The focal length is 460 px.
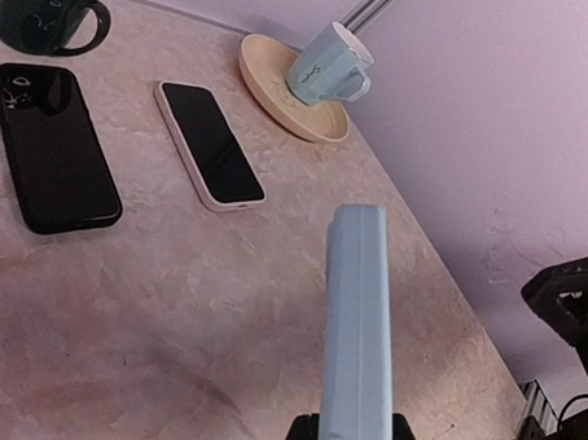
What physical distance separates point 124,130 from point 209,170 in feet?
0.277

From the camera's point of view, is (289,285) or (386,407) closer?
(386,407)

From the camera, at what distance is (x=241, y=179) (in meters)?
0.433

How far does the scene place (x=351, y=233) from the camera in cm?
9.8

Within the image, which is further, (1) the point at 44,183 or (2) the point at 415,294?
(2) the point at 415,294

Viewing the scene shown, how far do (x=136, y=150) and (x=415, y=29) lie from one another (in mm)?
603

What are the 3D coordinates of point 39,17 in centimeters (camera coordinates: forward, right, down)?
(30.4, -20.8, -15.8)

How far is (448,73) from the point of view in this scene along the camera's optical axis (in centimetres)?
73.5

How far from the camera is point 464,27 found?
70.9 cm

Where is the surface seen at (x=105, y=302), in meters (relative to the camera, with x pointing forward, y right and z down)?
(0.277, -0.122, 0.053)

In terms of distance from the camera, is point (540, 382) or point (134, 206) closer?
point (134, 206)

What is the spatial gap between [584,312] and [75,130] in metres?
0.348

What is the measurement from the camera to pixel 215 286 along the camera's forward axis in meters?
0.351

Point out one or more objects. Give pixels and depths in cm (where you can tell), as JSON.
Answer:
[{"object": "pink-rimmed phone", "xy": [213, 145], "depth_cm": 43.1}, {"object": "black phone", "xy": [53, 148], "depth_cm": 29.7}, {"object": "light blue cup", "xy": [330, 67], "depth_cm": 59.6}, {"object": "beige plate", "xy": [266, 77]}, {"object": "light blue phone case", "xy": [356, 324], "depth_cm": 8.2}]

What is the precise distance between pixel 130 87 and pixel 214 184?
0.425 ft

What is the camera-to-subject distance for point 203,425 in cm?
27.2

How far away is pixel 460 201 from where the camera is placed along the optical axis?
0.745 meters

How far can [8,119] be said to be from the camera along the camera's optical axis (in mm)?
279
